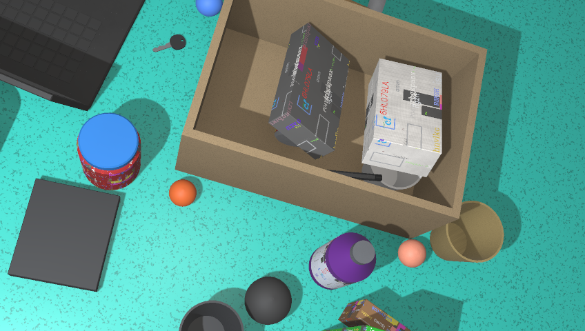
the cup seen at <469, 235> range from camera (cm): 105.9
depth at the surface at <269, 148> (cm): 103.6
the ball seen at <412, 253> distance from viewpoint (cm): 100.1
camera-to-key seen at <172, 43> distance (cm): 104.7
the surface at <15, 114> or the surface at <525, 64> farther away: surface at <525, 64>
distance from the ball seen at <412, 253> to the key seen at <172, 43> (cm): 48.9
